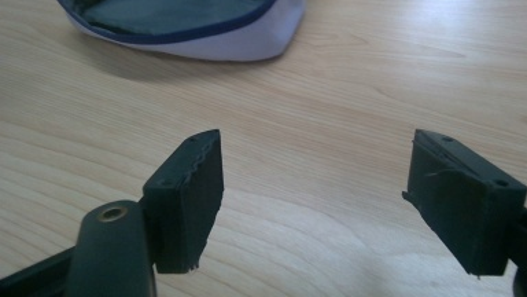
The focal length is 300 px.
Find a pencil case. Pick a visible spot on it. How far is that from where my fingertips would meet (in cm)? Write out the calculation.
Where the fingertips would meet: pixel (314, 149), depth: about 11.2 cm
Pencil case: pixel (206, 13), depth: about 27.5 cm
Ahead = object depth - fingertip depth = 27.5 - 11.2 = 16.3 cm
Right of the fingertips: about -8.6 cm
Down from the fingertips: about -11.6 cm
Total distance = sqrt(ahead^2 + right^2 + down^2) = sqrt(16.3^2 + (-8.6)^2 + (-11.6)^2) = 21.8 cm
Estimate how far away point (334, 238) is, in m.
0.15
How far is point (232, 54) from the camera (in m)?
0.22
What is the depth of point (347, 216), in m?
0.16
